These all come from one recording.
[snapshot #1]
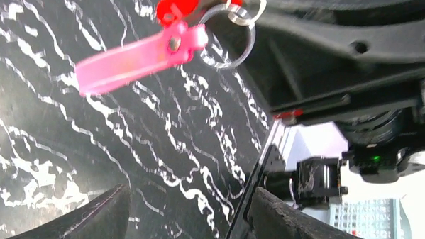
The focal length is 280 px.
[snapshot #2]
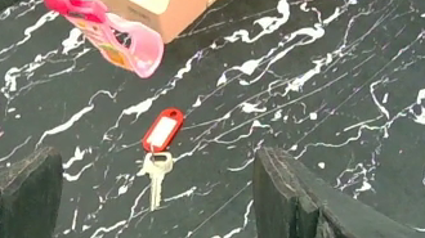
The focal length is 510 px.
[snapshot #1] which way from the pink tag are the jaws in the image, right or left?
Right.
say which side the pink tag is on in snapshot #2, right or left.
Left.
